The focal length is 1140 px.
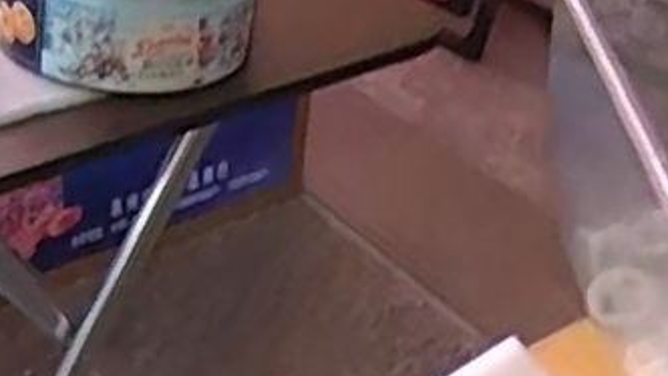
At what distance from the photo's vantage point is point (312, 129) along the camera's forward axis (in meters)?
1.944

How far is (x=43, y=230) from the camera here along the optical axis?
61.73 inches

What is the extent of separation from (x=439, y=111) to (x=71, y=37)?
1491mm

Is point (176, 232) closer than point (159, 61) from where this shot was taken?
No

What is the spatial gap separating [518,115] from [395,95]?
11.19 inches

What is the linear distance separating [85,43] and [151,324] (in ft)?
2.861

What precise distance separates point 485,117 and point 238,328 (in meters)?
0.794

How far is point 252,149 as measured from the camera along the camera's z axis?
1.731m

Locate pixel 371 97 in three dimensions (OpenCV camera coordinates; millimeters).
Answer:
(65, -163, 2075)

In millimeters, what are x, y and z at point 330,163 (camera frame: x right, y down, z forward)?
(-6, -41, 1928)

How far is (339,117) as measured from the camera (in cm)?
200.5

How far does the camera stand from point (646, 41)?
2.294 metres

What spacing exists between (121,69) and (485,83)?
163.4 centimetres

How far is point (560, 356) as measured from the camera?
57.3 cm

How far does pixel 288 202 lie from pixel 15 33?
111.0 centimetres

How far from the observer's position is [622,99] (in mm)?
497

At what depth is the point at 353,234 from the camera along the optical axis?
1893mm

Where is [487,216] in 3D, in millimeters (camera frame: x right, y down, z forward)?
(271, 50, 2085)

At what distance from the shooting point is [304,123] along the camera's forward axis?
1896 millimetres
